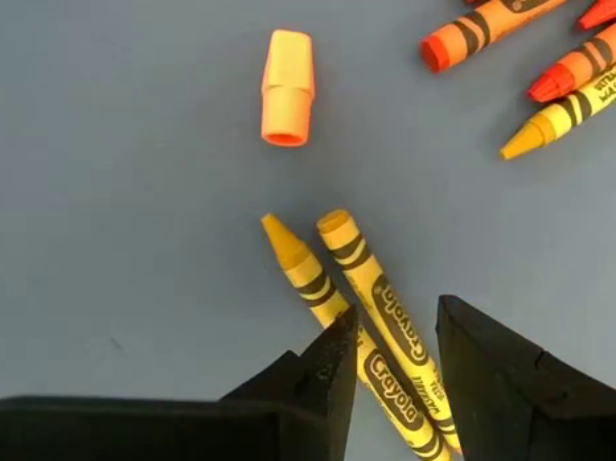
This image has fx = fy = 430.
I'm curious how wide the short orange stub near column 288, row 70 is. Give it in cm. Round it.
1 centimetre.
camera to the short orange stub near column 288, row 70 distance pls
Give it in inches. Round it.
4 inches.
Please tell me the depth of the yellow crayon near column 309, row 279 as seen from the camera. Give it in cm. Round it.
11 centimetres.
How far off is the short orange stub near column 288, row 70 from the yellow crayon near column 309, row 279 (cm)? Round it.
5 centimetres.
